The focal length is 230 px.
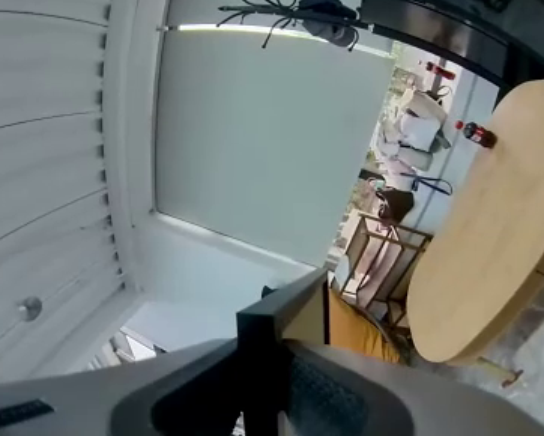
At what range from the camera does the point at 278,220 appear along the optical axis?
192.7cm

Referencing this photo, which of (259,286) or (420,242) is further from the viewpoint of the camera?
(259,286)

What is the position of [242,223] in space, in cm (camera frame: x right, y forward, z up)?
(-26.5, 203.5, -4.6)

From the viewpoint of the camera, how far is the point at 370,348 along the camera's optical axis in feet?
3.209

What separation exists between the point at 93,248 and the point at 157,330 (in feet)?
5.571

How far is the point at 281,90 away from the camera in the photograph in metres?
1.501

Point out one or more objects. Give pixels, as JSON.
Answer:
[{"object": "table", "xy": [510, 227]}]

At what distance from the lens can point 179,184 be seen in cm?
205.0

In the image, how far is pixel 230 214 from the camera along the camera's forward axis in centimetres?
202.9

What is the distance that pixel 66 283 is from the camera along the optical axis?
66.08 inches

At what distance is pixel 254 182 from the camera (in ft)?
6.049

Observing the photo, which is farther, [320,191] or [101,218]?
[101,218]

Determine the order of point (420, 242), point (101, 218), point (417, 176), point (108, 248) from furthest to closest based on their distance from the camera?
point (108, 248)
point (101, 218)
point (420, 242)
point (417, 176)

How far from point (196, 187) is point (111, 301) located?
1.813 meters

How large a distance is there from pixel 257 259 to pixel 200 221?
69.0cm

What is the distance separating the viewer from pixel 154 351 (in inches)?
156.14

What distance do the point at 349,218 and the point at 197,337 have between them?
2.398 metres

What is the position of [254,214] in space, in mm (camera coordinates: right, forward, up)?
(-150, 1963, 34)
